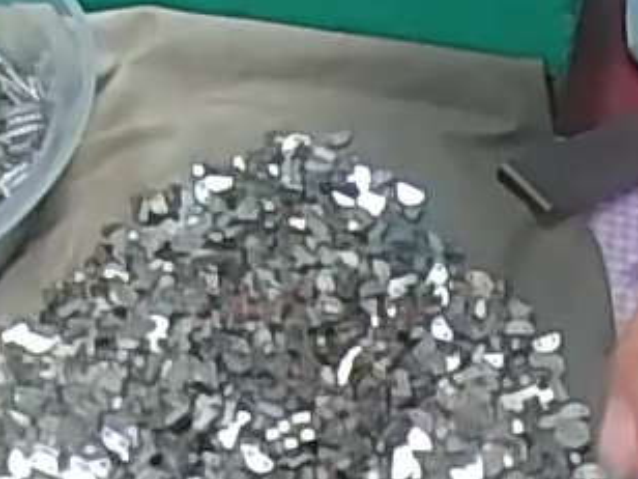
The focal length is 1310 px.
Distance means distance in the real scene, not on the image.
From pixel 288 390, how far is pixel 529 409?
0.052 m

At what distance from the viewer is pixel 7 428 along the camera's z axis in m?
0.271

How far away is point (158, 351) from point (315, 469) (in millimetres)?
42

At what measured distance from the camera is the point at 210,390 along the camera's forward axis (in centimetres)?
26.9

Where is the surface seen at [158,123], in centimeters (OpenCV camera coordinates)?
(-4.1, -2.9, 32.9)

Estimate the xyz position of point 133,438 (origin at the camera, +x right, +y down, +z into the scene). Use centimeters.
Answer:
(-3.7, 4.0, 26.3)

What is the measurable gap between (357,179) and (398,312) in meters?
0.041

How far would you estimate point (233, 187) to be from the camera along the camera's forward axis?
31.0 centimetres

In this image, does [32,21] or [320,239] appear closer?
[320,239]

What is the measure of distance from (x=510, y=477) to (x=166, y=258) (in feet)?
0.294

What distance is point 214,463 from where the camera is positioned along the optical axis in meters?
0.259

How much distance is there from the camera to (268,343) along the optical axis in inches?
10.95

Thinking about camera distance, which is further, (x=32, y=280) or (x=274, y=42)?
(x=274, y=42)

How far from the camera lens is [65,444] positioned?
10.39 inches

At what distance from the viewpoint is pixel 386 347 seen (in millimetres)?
283

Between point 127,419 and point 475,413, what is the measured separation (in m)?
0.072

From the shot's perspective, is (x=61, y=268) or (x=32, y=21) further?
(x=32, y=21)

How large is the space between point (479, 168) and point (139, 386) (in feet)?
0.344

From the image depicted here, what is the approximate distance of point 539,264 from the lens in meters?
0.312

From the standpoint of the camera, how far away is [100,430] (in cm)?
26.5

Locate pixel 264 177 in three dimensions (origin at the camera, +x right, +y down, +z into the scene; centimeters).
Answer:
(-1.3, -1.5, 31.6)
